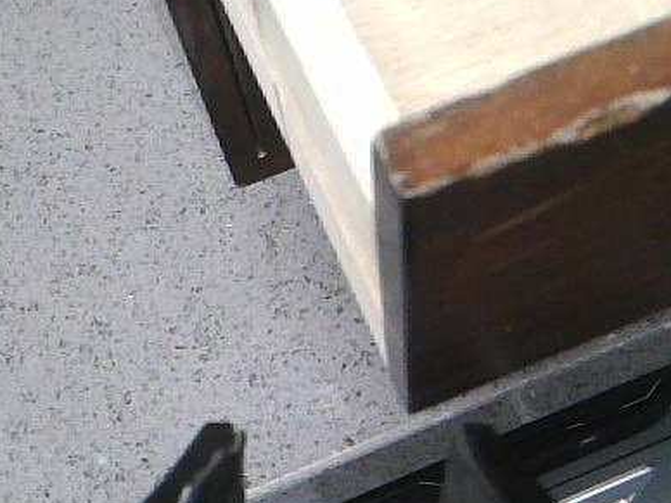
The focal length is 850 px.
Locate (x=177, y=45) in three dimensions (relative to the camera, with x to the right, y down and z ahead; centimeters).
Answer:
(-6.8, -8.9, 36.7)

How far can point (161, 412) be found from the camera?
0.922 ft

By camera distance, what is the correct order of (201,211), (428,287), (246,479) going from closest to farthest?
(428,287) < (246,479) < (201,211)

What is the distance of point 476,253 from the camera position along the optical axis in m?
0.105

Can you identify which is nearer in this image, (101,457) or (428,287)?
(428,287)

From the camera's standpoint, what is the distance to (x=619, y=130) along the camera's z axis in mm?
90

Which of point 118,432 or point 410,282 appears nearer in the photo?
point 410,282

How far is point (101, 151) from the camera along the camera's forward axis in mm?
342

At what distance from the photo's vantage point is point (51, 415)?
285 mm

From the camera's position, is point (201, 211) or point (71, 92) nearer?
point (201, 211)

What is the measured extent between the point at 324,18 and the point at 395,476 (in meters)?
0.201

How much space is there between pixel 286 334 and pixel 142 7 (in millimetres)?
179

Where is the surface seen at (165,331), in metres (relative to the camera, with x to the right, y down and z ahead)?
(-0.059, 0.028, 0.296)

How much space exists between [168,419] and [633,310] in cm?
17.5

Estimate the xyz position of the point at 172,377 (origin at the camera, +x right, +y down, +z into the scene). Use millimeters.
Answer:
(-55, 42, 287)

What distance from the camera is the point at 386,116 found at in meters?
0.107

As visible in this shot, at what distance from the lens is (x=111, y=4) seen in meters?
0.386

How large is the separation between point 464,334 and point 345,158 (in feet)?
0.121

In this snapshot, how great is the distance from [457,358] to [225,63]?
16.5cm

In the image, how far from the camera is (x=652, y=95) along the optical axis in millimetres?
88

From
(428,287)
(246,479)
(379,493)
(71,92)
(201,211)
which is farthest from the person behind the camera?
(71,92)

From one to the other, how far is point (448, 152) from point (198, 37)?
7.44 inches

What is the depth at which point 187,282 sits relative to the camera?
306 mm
